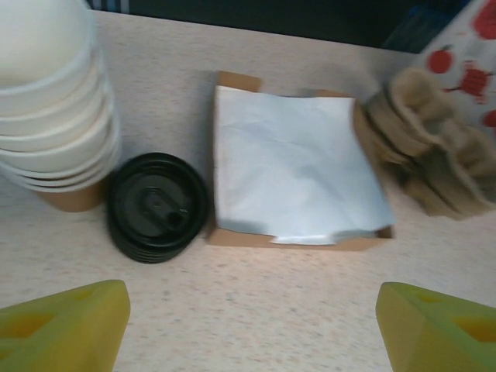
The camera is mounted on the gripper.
**Which way and how far, on each of its three axes, should the hand travel to reach the tray @ (235,80)?
A) 2.3 cm left; 1.7 cm up; 34.2 cm forward B) 2.3 cm right; 1.7 cm up; 34.2 cm forward**
A) 2.3 cm left; 1.7 cm up; 34.2 cm forward

